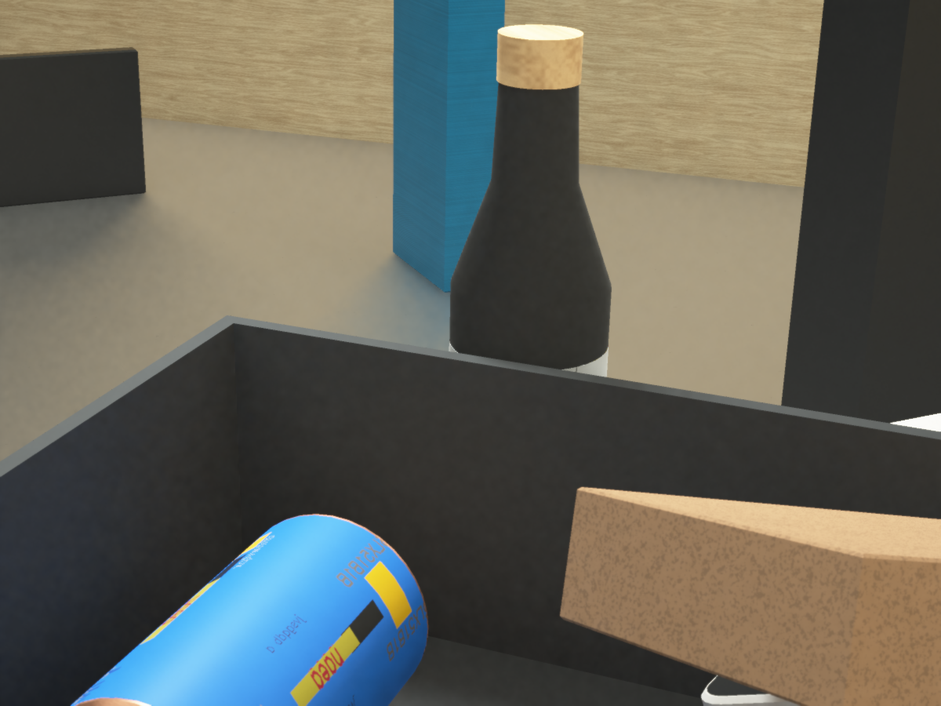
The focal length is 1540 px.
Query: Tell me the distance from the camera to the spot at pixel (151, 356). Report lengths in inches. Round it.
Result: 106
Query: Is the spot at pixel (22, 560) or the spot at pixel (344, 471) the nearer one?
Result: spot at pixel (22, 560)
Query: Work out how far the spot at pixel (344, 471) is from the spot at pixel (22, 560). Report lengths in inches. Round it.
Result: 6
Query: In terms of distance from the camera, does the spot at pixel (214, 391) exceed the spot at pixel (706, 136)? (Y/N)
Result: N
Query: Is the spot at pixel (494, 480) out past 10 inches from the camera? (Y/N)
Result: Y
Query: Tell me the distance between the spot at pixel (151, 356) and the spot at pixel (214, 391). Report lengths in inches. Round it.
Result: 86
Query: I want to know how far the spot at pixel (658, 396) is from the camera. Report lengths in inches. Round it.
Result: 21
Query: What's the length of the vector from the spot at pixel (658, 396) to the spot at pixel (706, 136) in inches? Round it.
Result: 135
